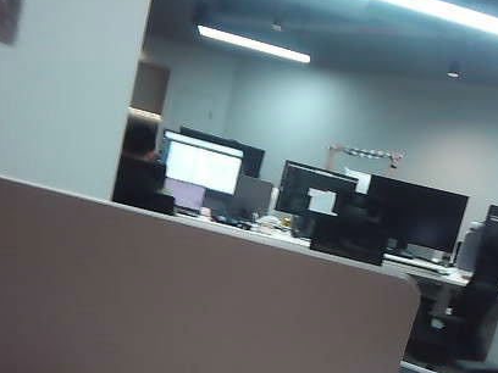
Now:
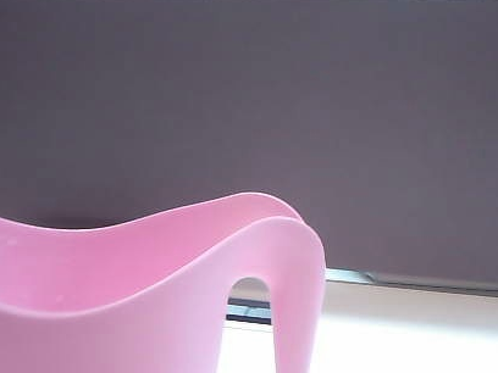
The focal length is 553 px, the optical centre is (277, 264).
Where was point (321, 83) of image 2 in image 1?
[136, 283]
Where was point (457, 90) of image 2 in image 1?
[240, 309]
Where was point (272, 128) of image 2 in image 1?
[88, 309]
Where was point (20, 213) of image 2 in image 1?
out of view
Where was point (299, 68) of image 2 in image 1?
[119, 268]
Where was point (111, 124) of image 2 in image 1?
out of view
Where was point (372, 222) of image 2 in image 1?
out of view
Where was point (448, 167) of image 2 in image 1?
[228, 365]
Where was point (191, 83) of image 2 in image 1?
[20, 260]
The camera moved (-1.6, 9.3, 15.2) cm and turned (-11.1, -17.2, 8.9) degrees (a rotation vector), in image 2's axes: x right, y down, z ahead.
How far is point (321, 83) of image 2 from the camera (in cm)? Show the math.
Match in image 1: (136, 283)
Lens distortion: small
Corrected for the turn = (136, 283) rotated by (11.1, 17.2, -8.9) degrees = (301, 184)
Parallax in y = 184 − 83 = 101 px
Pixels from centre = 184 − 264 = -80 px
Depth = (focal length × move down − pixels from centre × move ahead) / parallax = (553 × 9.3 − (-80) × 15.2) / 101 = (5142.9 − (-1216)) / 101 = 6358.9 / 101 = 63.0 cm
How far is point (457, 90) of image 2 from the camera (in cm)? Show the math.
Match in image 1: (240, 309)
Lens distortion: small
Corrected for the turn = (240, 309) rotated by (11.1, 17.2, -8.9) degrees = (408, 193)
Parallax in y = 193 − 90 = 103 px
Pixels from centre = 193 − 264 = -71 px
Depth = (focal length × move down − pixels from centre × move ahead) / parallax = (553 × 9.3 − (-71) × 15.2) / 103 = (5142.9 − (-1079.2)) / 103 = 6222.1 / 103 = 60.4 cm
